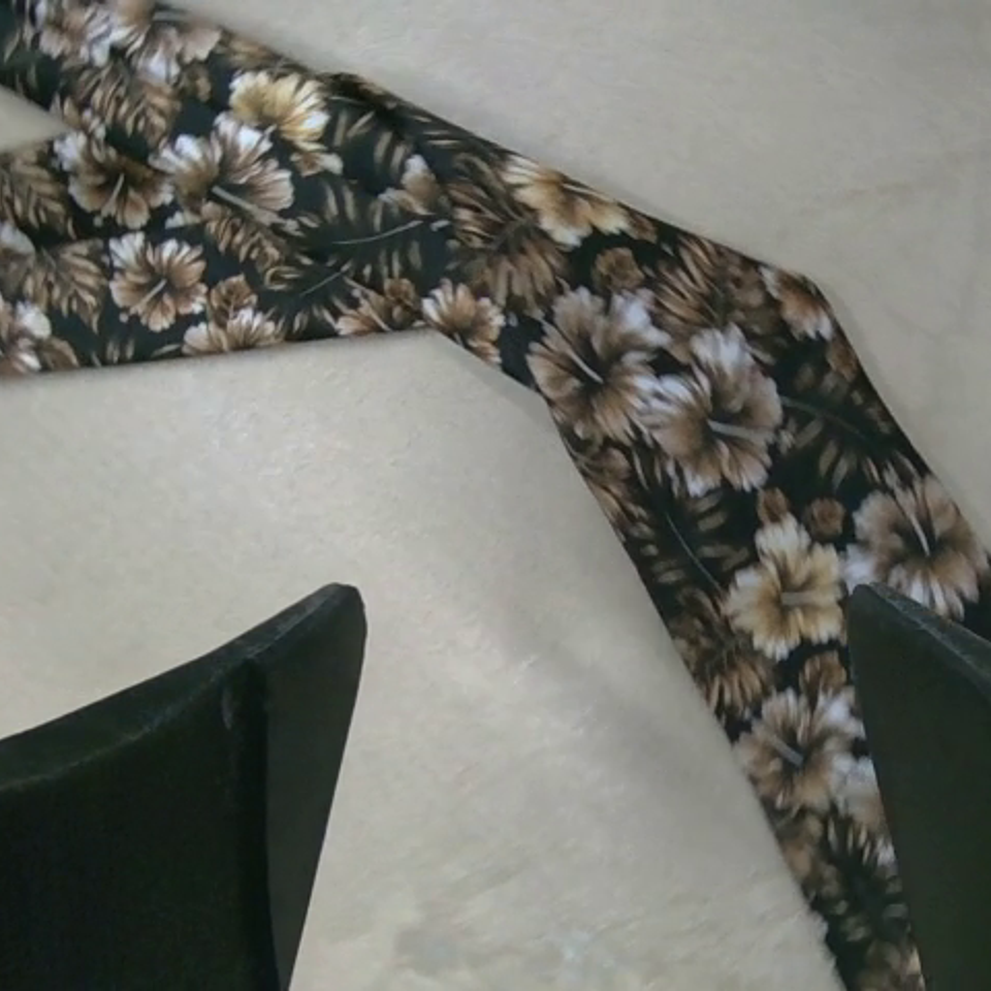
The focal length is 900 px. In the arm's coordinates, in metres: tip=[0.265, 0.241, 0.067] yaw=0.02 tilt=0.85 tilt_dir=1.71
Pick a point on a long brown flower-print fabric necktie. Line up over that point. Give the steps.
Long brown flower-print fabric necktie: pixel (259, 207)
Where the gripper would land: (632, 571)
Error right in the picture ≈ -0.082 m
Error up in the picture ≈ 0.080 m
Picture right, in the arm's axes = (cos(yaw), sin(yaw)) = (cos(0.02), sin(0.02)) = (1.000, 0.020)
Picture up, in the arm's axes = (-sin(yaw), cos(yaw)) = (-0.020, 1.000)
Move = error right × picture right + error up × picture up = -0.082 × (1.000, 0.020) + 0.080 × (-0.020, 1.000) = (-0.084, 0.078) m
Goal = tip + move = (0.265, 0.241) + (-0.084, 0.078) = (0.181, 0.319) m
Distance to move = √((-0.084)² + 0.078²) = 0.115 m
Already lined up (within 0.02 m)? 0.115 ≥ 0.02, so no
